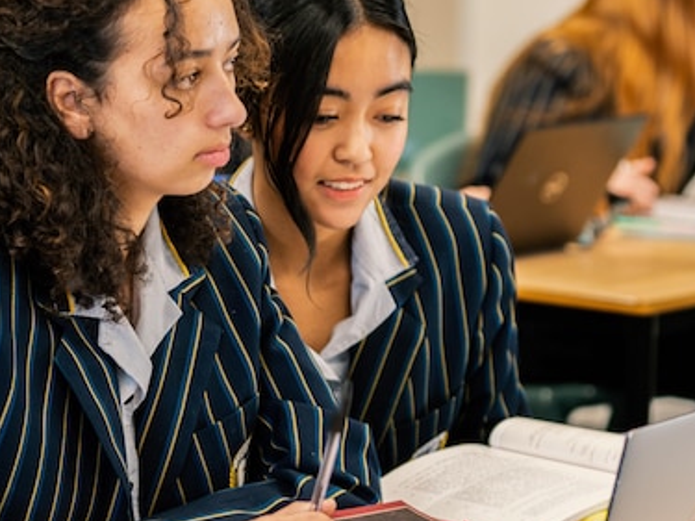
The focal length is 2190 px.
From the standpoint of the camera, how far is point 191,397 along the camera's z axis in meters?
2.14

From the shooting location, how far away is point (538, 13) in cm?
560

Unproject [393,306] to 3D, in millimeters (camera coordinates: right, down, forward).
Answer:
(53, 53, 2528)

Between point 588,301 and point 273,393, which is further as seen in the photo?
point 588,301

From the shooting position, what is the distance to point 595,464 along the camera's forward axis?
2373 millimetres

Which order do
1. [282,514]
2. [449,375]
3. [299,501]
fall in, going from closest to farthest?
[282,514] < [299,501] < [449,375]

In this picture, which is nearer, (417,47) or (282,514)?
(282,514)

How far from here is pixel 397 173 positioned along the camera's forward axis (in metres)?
4.92

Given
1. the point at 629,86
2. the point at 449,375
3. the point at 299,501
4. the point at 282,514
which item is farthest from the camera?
the point at 629,86

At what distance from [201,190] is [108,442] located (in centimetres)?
27

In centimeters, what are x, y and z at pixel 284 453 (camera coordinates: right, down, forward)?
(-6, 20, 222)

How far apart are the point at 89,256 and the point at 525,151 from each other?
1862 millimetres

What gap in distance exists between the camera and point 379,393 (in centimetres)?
254

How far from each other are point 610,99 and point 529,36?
3.73 ft

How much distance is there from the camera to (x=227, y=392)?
7.17ft

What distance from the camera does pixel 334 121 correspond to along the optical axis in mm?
2408

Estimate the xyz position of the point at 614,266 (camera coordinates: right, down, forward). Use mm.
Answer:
(472, 10, 3871)

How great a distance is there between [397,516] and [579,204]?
1.94 metres

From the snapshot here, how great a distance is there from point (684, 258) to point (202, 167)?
2.10m

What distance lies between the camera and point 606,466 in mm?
2365

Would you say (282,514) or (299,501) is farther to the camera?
(299,501)

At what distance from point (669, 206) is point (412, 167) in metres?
0.53

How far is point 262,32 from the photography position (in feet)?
7.34
